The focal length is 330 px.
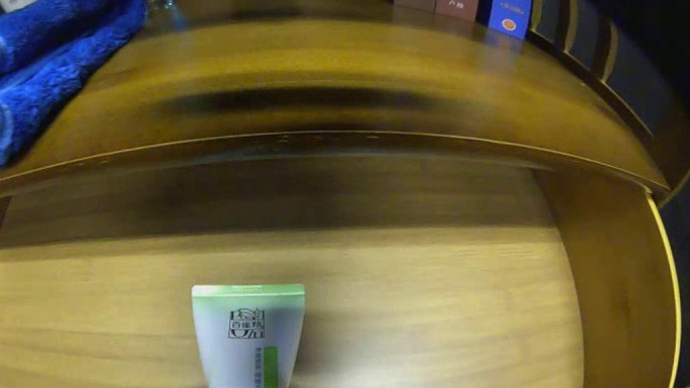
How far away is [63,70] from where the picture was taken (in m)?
0.098

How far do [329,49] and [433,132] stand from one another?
0.066 metres

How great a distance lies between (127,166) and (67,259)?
16.0 centimetres

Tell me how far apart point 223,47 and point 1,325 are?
269mm

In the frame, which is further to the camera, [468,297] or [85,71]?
[468,297]

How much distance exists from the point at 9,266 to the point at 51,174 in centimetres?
19.1

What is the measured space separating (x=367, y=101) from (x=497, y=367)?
186mm

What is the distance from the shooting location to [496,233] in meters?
0.227

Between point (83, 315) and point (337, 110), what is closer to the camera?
point (337, 110)

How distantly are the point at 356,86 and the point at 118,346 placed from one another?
0.653 feet

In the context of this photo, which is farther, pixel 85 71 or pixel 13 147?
pixel 85 71

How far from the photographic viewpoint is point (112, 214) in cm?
19.3

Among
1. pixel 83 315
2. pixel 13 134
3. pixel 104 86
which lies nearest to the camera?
pixel 13 134

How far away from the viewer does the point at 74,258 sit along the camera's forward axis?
0.553ft

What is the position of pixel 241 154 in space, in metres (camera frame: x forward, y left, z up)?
(0.093, 0.029, 0.014)

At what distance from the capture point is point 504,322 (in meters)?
0.186

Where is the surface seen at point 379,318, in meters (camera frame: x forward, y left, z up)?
(0.176, -0.023, -0.079)

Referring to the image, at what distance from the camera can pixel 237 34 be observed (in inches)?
5.55

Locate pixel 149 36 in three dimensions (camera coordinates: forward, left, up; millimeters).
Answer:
(146, 97, 114)

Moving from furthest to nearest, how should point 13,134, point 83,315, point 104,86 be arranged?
point 83,315 > point 104,86 > point 13,134

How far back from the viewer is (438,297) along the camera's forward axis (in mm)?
190

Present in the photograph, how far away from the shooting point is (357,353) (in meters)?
0.161

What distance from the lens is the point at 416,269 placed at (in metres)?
0.200
